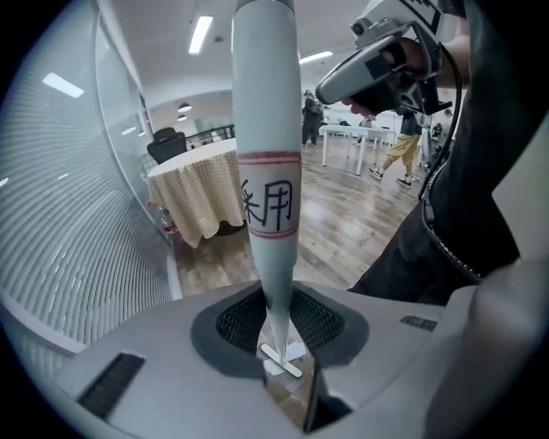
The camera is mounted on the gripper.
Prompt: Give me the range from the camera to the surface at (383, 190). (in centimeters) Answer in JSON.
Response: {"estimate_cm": 149.3}

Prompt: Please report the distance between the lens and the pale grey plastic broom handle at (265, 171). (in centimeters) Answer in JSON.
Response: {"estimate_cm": 5.4}

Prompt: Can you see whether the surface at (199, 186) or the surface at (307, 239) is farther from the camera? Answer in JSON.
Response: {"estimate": "surface at (307, 239)"}

